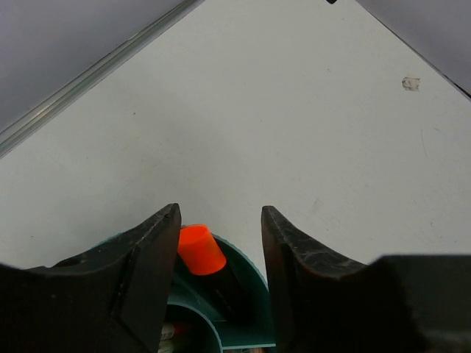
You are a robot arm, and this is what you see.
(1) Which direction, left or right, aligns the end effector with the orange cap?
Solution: Left.
